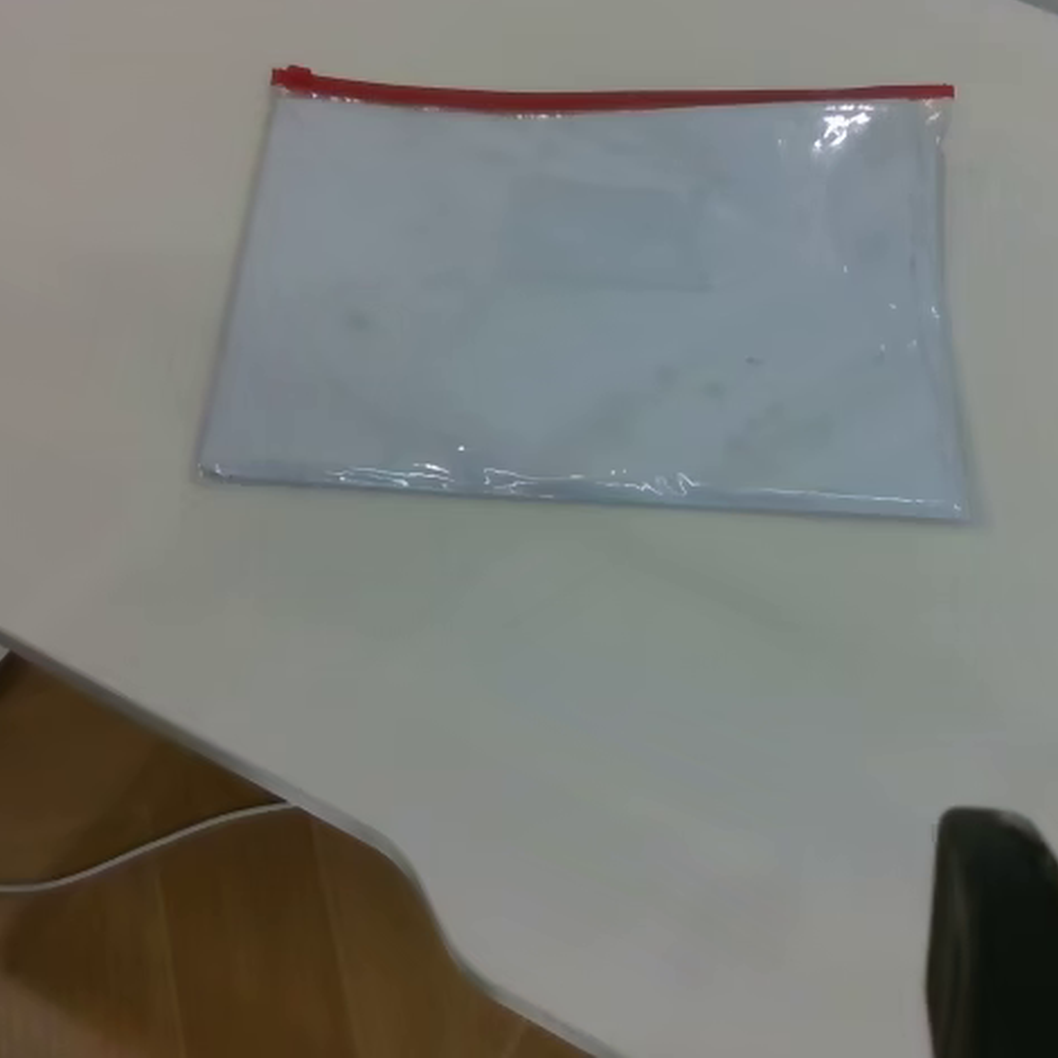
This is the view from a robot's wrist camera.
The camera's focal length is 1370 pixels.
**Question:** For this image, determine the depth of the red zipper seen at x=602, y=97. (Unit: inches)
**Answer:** The red zipper seen at x=602, y=97 sits about 26.7 in away.

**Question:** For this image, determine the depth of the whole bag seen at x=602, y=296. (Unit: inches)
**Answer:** The whole bag seen at x=602, y=296 sits about 24.1 in away.

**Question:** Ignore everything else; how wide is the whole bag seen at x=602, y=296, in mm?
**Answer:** 317 mm or so.

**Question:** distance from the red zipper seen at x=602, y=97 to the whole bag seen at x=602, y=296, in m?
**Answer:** I get 0.127 m.

